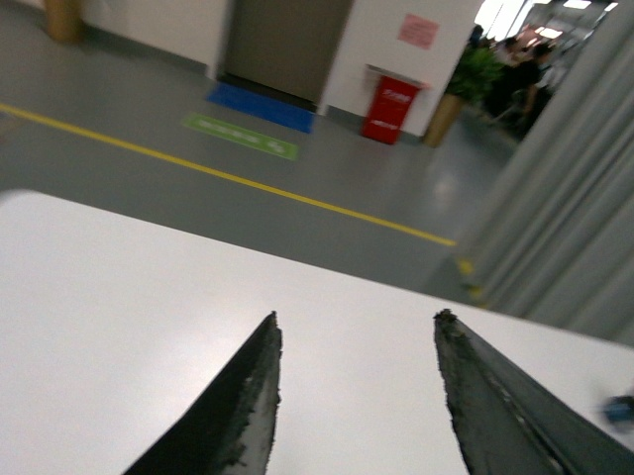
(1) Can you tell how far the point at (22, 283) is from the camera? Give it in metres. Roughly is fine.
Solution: It's 0.40 metres away.
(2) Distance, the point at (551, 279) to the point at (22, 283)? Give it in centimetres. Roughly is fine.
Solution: It's about 136 centimetres.
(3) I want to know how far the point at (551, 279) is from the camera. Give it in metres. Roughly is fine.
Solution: I'd say 1.26 metres.
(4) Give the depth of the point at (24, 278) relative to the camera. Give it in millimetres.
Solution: Close to 404 millimetres.
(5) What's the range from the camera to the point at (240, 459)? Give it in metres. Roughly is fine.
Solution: Close to 0.07 metres.
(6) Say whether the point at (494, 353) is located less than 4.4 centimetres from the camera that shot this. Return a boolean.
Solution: false
